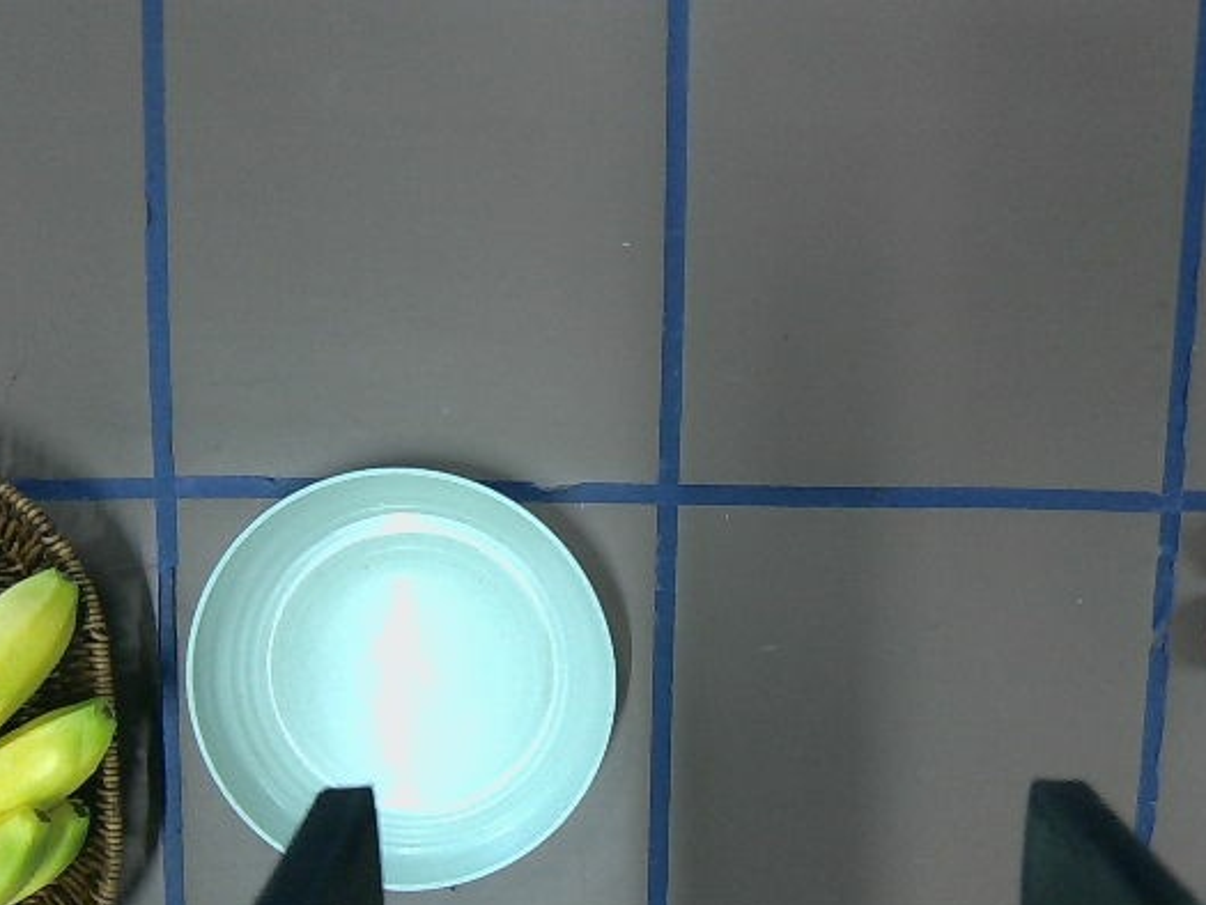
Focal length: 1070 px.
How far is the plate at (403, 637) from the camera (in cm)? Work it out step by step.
Real span ≈ 19.8 cm
Edge pixels: (201, 603), (604, 746)
Span in the image = √((604 - 201)² + (746 - 603)²) = 428 px
Depth = focal length × real span / span in the image = 1070 × 19.8 / 428 = 49.5 cm
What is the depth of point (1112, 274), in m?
0.499
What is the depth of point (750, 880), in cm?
53.1
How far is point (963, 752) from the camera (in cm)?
52.3
